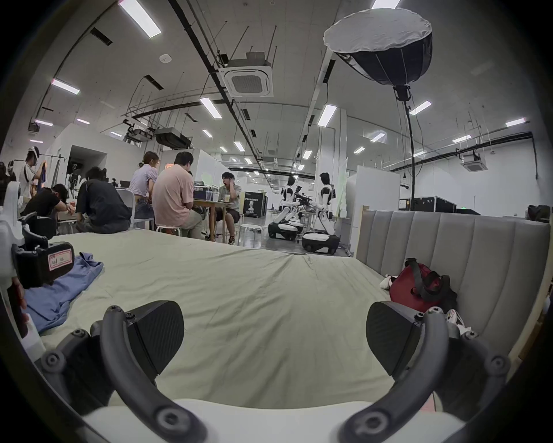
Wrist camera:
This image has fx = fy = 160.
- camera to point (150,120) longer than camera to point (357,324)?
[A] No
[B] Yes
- B
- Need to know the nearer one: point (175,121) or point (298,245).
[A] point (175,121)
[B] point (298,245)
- B
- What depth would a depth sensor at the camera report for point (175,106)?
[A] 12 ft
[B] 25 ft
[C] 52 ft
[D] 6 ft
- A
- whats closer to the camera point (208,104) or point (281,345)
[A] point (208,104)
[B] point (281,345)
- B
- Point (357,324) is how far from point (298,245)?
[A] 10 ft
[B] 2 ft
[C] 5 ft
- A
